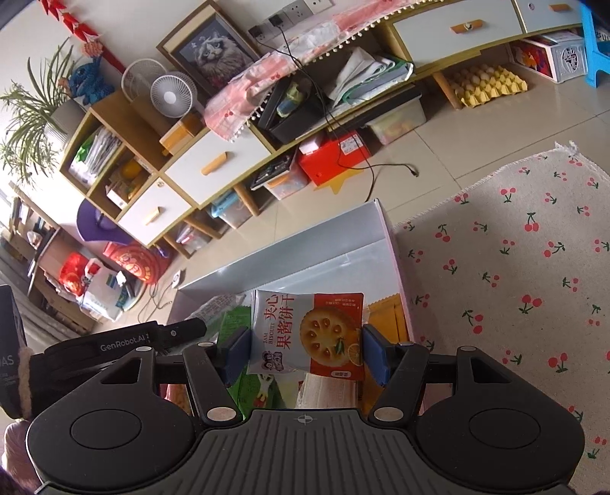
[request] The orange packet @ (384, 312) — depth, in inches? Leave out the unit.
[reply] 7.5
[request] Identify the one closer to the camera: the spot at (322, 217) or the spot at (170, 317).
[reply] spot at (170, 317)
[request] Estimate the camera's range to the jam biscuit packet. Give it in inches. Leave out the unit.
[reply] 5.1
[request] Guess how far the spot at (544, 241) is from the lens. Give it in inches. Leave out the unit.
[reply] 5.9
